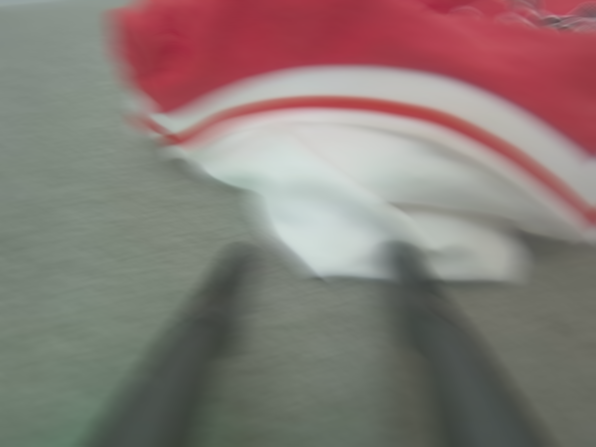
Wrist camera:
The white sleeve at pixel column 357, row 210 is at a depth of 9.9 centimeters.
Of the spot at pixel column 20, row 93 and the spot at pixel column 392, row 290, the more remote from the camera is the spot at pixel column 20, row 93.
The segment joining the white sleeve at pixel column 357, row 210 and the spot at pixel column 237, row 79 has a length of 5.3 centimeters.
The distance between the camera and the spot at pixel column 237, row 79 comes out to 10.4 centimeters.
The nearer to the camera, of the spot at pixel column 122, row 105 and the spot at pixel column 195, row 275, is the spot at pixel column 195, row 275.
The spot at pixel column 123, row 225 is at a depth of 10.8 centimeters.
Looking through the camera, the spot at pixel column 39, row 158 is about 12.4 centimeters away.
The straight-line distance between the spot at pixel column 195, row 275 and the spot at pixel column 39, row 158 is 7.8 centimeters.
